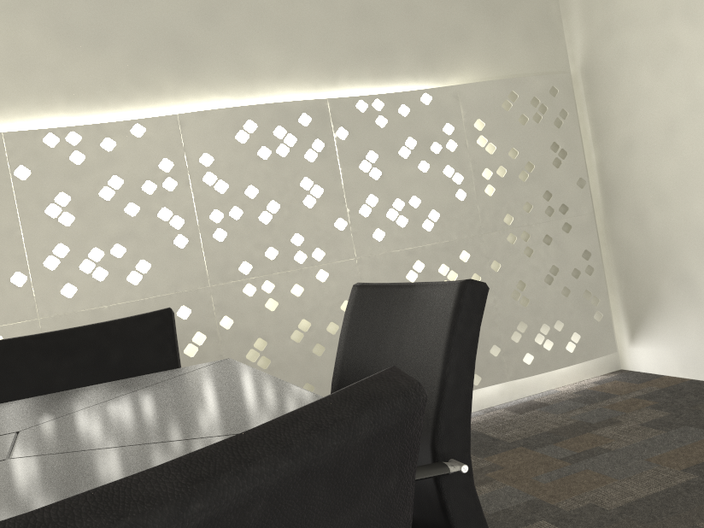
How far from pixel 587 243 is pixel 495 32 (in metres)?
1.05

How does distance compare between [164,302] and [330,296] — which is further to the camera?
[330,296]

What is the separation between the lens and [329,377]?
2991 millimetres

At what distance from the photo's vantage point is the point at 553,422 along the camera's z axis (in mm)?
2914

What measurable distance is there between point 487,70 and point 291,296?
1362mm

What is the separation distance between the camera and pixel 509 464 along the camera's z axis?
2526 millimetres

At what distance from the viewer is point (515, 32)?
3436 mm

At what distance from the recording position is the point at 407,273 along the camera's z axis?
3.21 meters

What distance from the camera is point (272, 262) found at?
2.95 m

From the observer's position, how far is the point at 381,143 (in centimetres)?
312

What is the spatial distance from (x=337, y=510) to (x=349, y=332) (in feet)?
2.97

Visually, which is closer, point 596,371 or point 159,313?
point 159,313

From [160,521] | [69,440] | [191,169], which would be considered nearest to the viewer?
[160,521]

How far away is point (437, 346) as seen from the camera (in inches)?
38.5

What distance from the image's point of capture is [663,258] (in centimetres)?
319

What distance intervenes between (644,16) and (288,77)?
57.8 inches

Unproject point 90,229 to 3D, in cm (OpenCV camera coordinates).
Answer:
(-93, -12, 271)

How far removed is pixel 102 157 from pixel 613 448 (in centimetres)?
204

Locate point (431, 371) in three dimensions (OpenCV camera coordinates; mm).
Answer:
(103, 140, 987)

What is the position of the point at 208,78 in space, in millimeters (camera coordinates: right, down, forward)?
(-553, -719, 2945)

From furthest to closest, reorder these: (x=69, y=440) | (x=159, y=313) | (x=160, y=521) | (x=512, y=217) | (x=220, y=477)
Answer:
(x=512, y=217), (x=159, y=313), (x=69, y=440), (x=220, y=477), (x=160, y=521)

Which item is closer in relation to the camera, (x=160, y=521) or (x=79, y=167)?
(x=160, y=521)

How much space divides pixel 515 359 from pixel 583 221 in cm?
72
